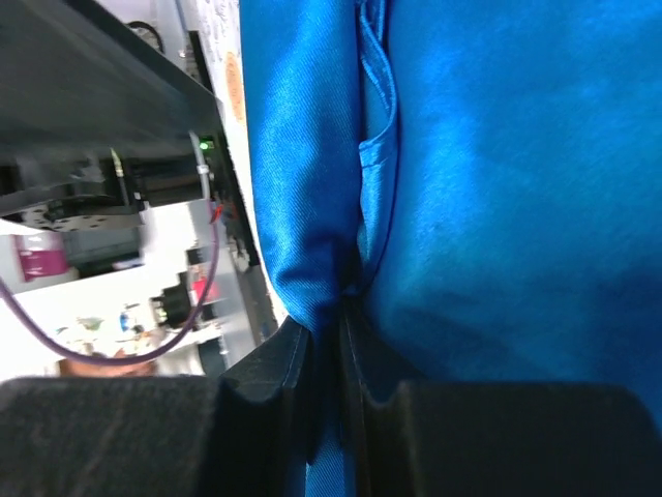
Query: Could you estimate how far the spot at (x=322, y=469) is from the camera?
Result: Around 10.7 centimeters.
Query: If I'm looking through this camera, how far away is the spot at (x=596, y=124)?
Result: Around 5.7 centimeters.
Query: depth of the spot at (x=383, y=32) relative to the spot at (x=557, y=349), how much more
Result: Around 2.3 centimeters.
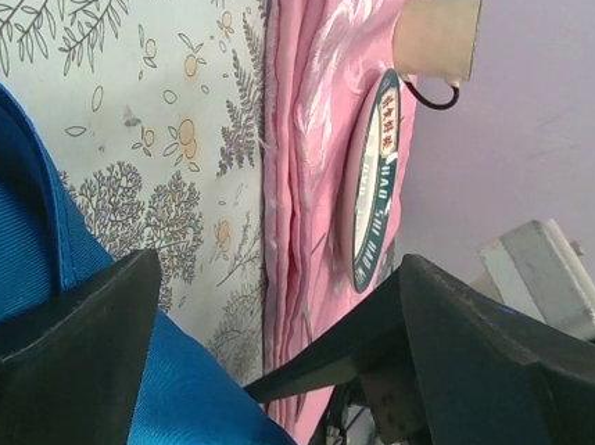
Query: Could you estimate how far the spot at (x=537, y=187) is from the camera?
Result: Around 75.2 centimeters.
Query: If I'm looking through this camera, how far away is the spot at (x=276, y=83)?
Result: Around 26.0 centimeters.
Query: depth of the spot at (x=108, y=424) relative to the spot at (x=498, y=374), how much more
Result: Around 2.7 centimeters.
